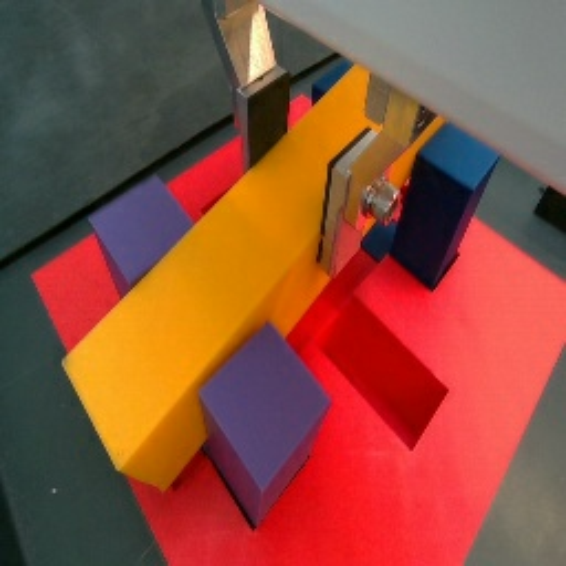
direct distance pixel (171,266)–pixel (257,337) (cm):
3.6
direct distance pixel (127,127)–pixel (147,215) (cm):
22.3
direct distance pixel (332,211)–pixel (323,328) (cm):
9.3
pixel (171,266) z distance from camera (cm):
12.3
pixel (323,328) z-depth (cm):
20.0
